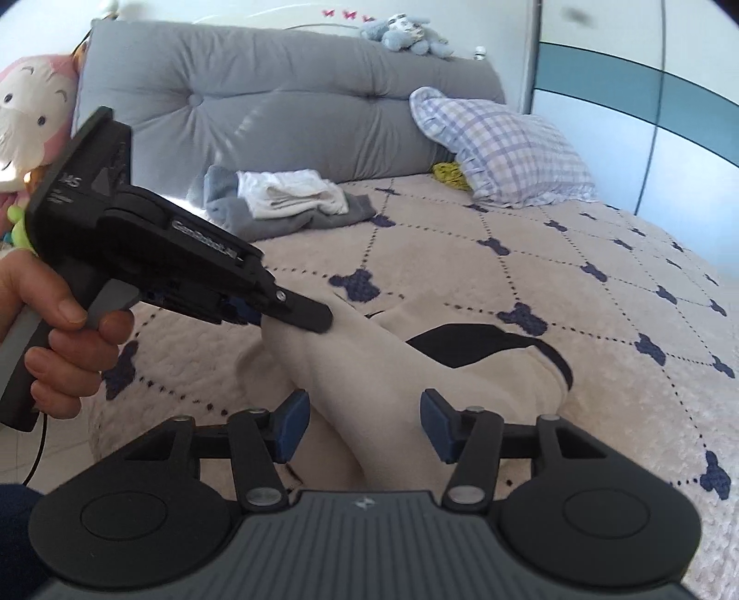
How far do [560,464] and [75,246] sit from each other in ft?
0.624

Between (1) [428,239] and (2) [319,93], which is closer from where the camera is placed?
(1) [428,239]

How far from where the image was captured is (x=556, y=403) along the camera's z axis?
220 mm

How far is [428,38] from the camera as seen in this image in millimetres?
797

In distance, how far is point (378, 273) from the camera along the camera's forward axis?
429mm

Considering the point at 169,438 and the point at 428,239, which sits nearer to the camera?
the point at 169,438

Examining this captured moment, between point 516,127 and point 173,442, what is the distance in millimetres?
970

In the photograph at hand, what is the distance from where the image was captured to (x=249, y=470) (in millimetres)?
64

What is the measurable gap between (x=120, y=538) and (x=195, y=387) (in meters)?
0.238

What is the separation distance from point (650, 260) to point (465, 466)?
2.933 feet

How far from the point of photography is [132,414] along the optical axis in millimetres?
223

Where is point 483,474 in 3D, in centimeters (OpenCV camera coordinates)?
(2.5, 3.3, 6.2)

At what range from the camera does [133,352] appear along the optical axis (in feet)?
0.890

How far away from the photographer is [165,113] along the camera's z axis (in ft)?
1.576

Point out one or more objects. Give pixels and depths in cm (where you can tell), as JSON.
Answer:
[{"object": "grey headboard", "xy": [277, 106], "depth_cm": 60.4}, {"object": "cream fleece garment", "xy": [416, 383]}, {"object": "bed", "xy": [601, 323], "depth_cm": 38.0}]

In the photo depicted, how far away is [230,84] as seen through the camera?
0.539 m

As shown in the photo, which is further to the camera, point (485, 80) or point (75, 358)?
point (485, 80)

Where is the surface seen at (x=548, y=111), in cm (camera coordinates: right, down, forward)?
(99.1, -107.7, 140.9)
